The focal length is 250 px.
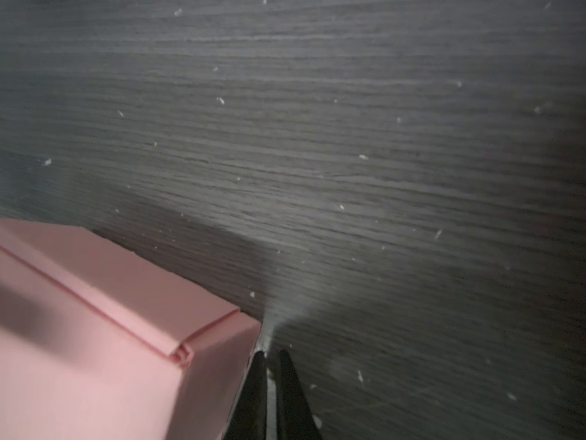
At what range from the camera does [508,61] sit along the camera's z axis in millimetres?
89

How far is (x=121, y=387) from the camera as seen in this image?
0.223 ft

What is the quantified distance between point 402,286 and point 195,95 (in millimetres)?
119

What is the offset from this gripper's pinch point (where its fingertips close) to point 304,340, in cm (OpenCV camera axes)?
(1.4, -0.6, 0.5)

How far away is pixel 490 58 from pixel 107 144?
173 mm

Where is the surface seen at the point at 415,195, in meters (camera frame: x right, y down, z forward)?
(0.043, -0.008, 0.092)

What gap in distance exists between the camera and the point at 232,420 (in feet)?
0.204

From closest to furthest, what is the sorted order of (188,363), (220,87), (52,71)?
1. (188,363)
2. (220,87)
3. (52,71)

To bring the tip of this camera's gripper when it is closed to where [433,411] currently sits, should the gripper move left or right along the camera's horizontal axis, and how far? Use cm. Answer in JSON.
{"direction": "right", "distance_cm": 5.7}

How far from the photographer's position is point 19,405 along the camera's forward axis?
0.077 metres

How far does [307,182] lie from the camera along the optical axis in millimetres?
101

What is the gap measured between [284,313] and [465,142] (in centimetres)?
8.8

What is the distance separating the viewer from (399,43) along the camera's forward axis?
3.80 inches

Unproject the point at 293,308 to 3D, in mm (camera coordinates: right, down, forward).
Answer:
(-1, 34, 100)

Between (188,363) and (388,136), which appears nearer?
(188,363)

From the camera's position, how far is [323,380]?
96mm

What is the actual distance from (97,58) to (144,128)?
5.6cm

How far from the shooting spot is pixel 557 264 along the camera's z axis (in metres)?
0.083

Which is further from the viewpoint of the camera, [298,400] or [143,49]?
[143,49]

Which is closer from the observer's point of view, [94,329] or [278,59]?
[94,329]

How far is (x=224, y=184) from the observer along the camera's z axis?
0.110 metres

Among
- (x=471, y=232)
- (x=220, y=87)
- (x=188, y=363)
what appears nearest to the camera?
(x=188, y=363)

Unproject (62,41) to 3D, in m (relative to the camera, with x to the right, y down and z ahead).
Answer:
(-0.141, -0.103, 0.140)

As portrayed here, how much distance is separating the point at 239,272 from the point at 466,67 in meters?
0.110

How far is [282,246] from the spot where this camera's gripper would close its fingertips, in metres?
0.042

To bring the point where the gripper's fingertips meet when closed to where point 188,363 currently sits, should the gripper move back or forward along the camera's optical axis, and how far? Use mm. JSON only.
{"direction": "back", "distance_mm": 28}

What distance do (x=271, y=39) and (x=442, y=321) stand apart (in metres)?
0.124
